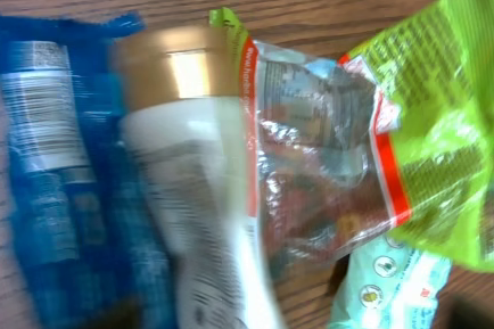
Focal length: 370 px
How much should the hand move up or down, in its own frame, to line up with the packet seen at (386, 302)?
down 7.7 centimetres
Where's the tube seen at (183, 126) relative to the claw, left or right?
left
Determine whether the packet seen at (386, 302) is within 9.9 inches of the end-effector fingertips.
yep
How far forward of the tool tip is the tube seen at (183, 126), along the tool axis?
6.1 centimetres
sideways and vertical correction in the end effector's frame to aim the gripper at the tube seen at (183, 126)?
left 4.0 centimetres / up 3.0 centimetres
